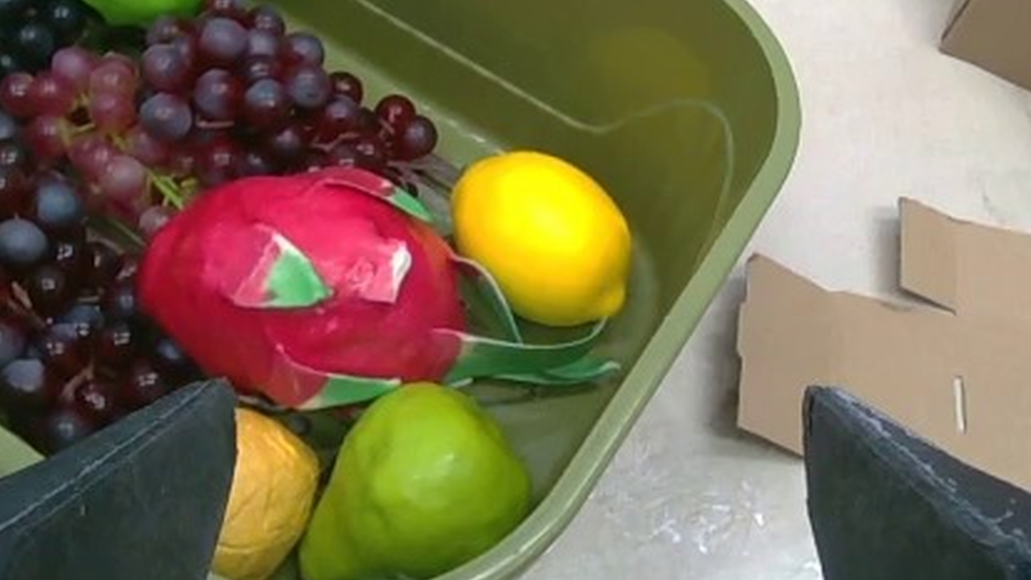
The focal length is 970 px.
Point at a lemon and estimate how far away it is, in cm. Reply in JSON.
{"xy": [534, 217], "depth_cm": 39.8}
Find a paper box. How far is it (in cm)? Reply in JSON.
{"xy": [1009, 26], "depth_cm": 57.9}
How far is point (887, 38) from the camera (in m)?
0.609
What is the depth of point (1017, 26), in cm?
57.7
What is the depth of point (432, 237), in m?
0.369
